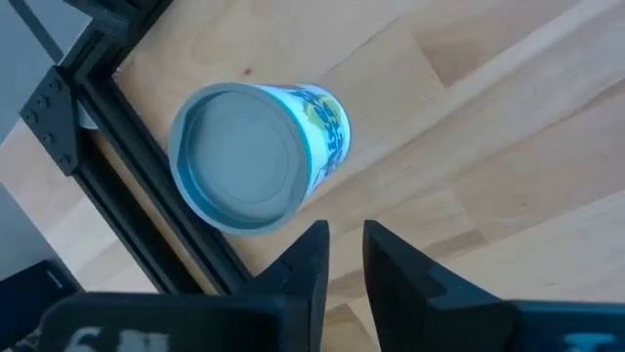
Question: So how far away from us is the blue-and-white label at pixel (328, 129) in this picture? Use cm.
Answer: About 15.4 cm from the camera.

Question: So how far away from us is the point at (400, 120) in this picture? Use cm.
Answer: About 18.7 cm from the camera.

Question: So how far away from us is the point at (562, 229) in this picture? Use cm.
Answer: About 17.8 cm from the camera.

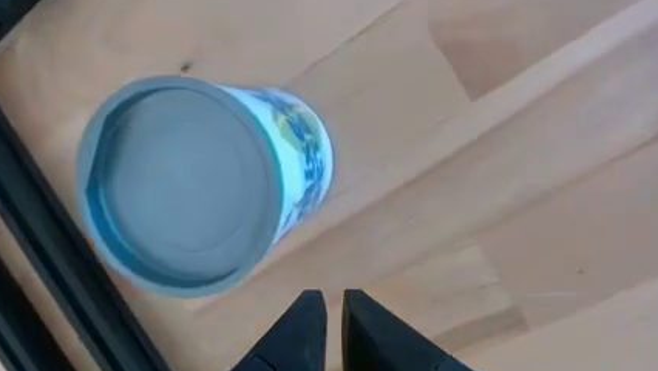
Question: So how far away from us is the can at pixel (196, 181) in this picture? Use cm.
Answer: About 14.6 cm from the camera.

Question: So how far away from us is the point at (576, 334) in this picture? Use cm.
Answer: About 21.0 cm from the camera.

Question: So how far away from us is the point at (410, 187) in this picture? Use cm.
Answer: About 21.3 cm from the camera.

